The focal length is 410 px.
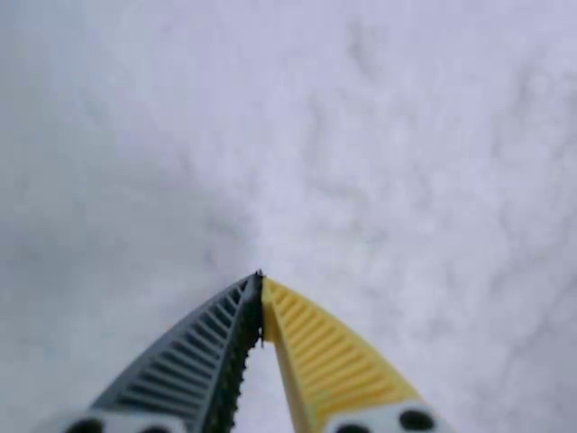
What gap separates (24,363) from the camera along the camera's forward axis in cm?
14.6

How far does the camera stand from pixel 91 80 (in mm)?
119

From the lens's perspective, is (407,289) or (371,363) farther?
(407,289)

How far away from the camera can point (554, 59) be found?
4.43 inches

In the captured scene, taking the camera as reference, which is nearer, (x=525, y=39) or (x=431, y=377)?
(x=525, y=39)

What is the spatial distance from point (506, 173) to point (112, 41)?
0.395 ft

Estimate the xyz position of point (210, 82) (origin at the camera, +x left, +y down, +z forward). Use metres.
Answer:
(0.022, -0.039, 0.118)

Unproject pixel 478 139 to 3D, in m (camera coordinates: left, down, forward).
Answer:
(-0.055, -0.023, 0.119)

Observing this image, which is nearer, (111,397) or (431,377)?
(111,397)

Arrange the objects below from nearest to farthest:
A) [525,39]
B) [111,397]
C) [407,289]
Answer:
[111,397] < [525,39] < [407,289]

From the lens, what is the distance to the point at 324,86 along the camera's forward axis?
117 mm

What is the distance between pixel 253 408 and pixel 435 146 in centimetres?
10.8

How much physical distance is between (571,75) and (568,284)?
0.210ft

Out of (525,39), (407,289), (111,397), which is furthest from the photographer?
(407,289)

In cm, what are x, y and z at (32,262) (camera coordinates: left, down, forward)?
(8.5, 1.5, 13.5)

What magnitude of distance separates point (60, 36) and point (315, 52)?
0.237 feet

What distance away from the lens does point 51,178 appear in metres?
0.127

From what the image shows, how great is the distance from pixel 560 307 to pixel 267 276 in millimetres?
95

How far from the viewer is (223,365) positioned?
0.089 metres

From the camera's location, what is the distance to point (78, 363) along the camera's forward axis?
145 millimetres

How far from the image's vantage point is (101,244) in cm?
13.2

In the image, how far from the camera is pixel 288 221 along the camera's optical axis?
0.420ft

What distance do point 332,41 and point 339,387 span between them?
3.50 inches
